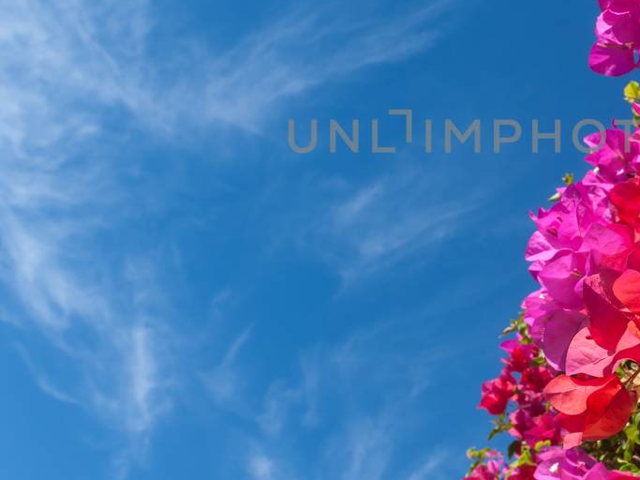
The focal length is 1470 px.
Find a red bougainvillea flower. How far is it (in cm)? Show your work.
Position in the image: (589, 406)
Opposite edges: (546, 397), (632, 413)
Apparent size = √((632 − 546)² + (413 − 397)²) = 87 px
Physical size ≈ 6.2 cm
Depth = focal length × physical size ÷ apparent size = 1470 × 6.2 ÷ 87 = 104.8 cm
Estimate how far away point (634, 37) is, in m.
1.216
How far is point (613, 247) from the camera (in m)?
1.082
